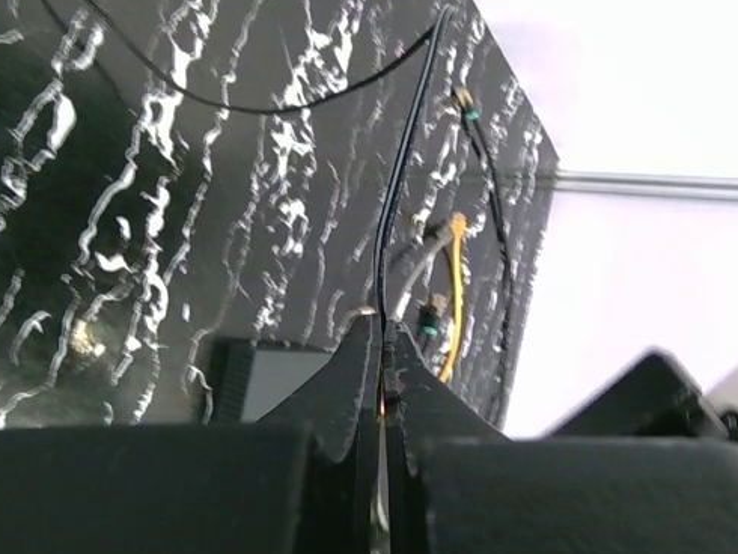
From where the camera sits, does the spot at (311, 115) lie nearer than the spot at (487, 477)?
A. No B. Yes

A

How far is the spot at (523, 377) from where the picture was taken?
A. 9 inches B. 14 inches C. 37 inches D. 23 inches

C

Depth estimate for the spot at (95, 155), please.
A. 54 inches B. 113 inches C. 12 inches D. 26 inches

C

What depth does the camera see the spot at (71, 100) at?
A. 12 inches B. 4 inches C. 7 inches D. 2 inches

A

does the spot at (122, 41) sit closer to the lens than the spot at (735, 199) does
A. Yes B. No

A

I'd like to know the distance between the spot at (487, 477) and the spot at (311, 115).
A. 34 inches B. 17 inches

B

